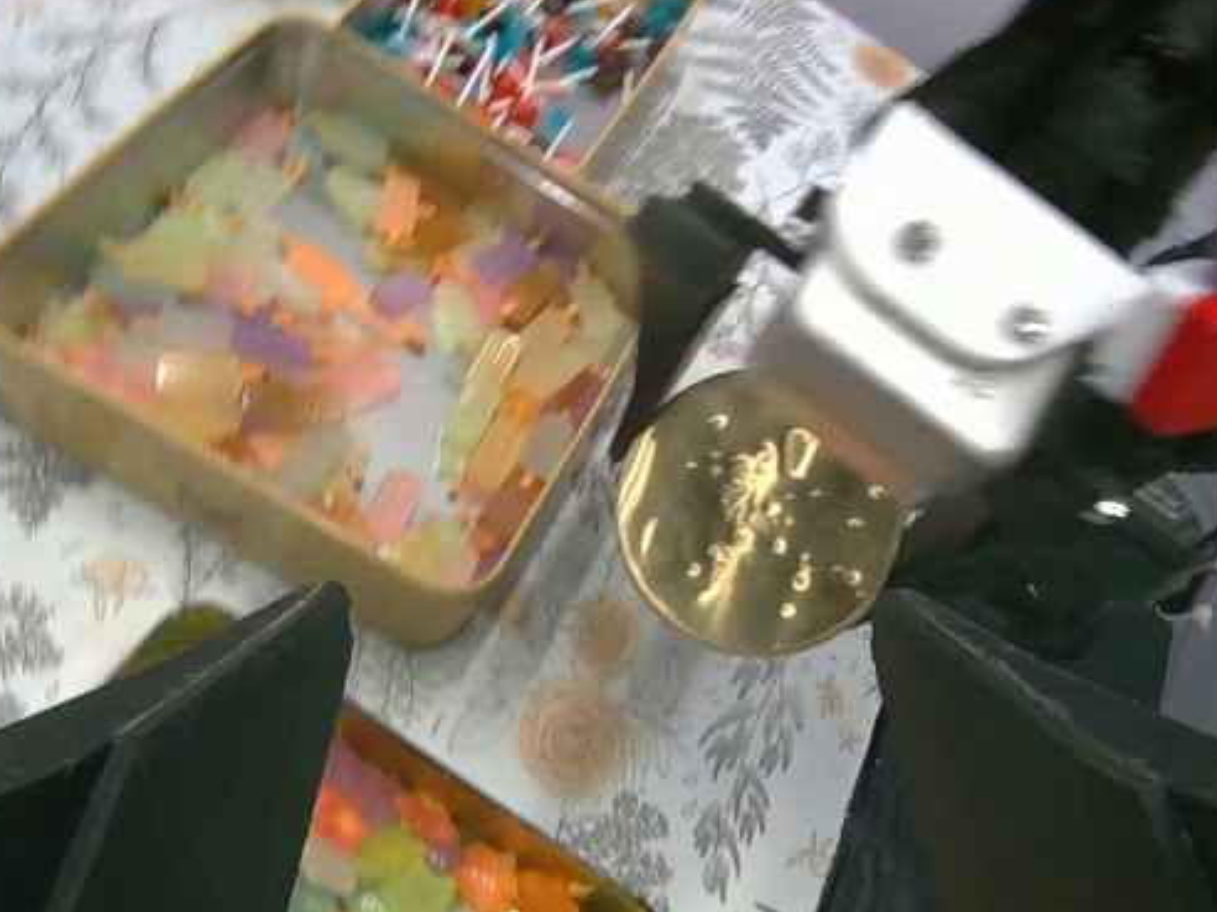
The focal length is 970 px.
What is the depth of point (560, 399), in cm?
38.0
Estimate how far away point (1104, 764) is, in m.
0.081
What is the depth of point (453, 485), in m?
0.359
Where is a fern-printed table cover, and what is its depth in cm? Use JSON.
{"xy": [21, 18], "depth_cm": 39.1}
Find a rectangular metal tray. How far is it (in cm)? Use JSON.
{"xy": [295, 60], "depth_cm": 38.5}
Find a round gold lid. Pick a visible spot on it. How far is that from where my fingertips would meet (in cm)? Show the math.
Where the fingertips would meet: at (609, 608), depth ≈ 14.9 cm
Round gold lid: at (763, 544), depth ≈ 27.7 cm
Ahead = object depth - fingertip depth = 27.7 - 14.9 = 12.8 cm
Right of the fingertips ≈ 4.2 cm
Down from the fingertips ≈ -0.3 cm
Straight-line distance = sqrt(ahead^2 + right^2 + down^2) = sqrt(12.8^2 + 4.2^2 + (-0.3)^2) = 13.5 cm
